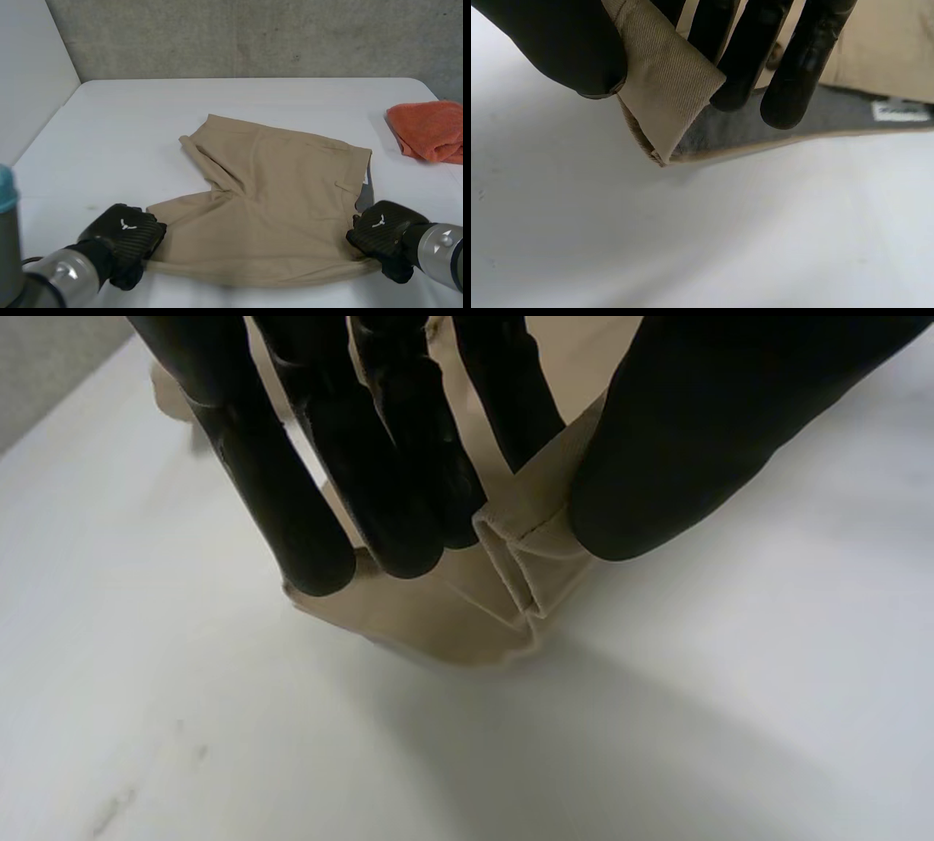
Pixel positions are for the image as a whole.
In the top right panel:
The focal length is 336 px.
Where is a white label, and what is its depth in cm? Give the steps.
Pixel: (899, 111)
Edge pixels: (901, 99), (901, 122)
Size in pixels = 122 − 99 = 23 px
True size ≈ 2.0 cm
Distance = focal length × true size / size in pixels = 336 × 2.0 / 23 = 29.2 cm
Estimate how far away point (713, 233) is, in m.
0.204
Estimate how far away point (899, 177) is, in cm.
27.6
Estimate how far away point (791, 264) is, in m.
0.218
